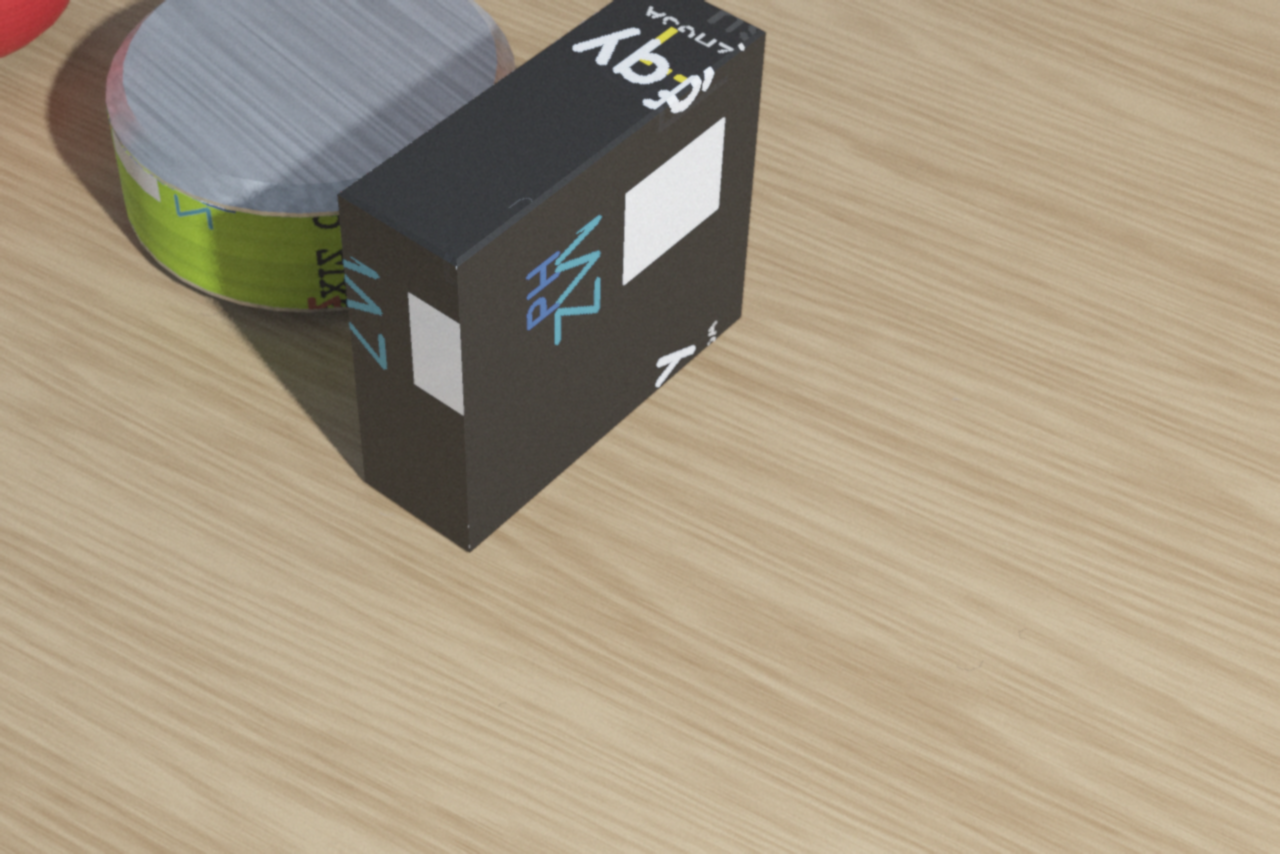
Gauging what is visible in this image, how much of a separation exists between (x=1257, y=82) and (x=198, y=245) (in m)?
0.250

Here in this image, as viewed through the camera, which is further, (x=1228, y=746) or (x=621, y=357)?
(x=621, y=357)

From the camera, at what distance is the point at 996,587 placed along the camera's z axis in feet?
1.335

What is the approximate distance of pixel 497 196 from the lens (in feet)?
1.197

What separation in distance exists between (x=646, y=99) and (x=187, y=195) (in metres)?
0.102

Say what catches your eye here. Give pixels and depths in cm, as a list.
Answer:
- can [280,128]: 43.7 cm

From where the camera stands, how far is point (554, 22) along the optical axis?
0.521 m

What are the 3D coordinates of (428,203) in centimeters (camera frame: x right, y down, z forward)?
(-3.5, -3.7, 36.3)

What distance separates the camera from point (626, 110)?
15.01 inches

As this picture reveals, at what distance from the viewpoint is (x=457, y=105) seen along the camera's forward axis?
1.454 feet

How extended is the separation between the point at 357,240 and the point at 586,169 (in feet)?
0.134

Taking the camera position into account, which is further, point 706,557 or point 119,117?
point 119,117

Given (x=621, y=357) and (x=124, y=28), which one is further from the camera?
(x=124, y=28)

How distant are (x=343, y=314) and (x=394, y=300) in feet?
0.264

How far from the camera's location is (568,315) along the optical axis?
0.392 meters

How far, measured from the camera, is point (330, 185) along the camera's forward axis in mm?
426

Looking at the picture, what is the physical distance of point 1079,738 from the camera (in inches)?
15.13

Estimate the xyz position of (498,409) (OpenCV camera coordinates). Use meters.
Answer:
(-0.025, -0.003, 0.389)
